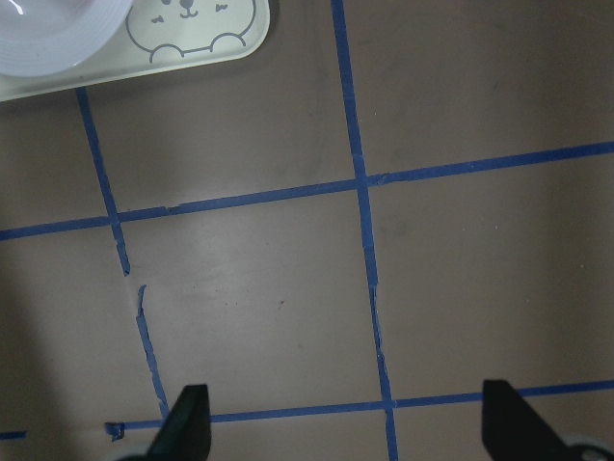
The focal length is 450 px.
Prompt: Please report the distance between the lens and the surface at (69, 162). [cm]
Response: around 43.2 centimetres

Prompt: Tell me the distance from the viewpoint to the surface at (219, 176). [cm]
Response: around 42.4 centimetres

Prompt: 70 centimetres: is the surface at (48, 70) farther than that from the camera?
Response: no

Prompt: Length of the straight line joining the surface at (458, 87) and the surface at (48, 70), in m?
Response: around 0.350 metres

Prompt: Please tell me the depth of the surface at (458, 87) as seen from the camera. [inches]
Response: around 15.3 inches

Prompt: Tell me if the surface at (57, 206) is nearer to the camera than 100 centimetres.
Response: yes

